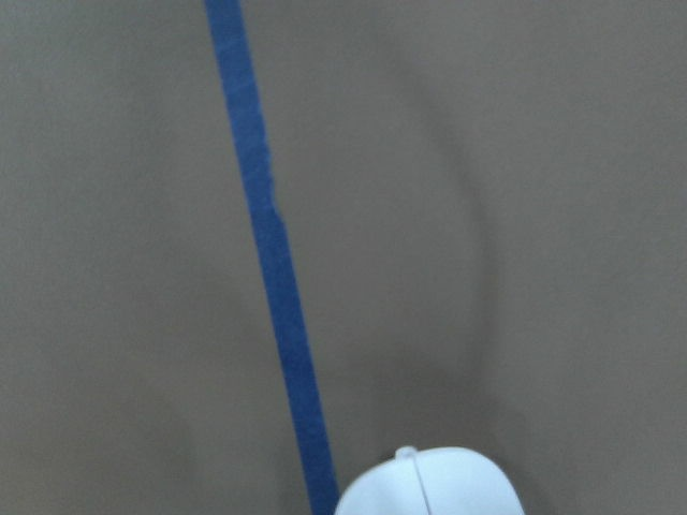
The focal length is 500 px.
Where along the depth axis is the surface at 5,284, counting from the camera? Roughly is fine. 167 millimetres
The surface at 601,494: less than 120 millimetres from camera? nope
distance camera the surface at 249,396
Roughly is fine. 164 millimetres
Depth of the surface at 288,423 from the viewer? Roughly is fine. 164 millimetres
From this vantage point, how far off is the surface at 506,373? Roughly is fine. 154 millimetres
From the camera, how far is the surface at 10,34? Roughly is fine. 151 millimetres
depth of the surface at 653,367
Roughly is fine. 149 millimetres
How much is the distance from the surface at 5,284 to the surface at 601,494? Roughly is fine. 206 millimetres
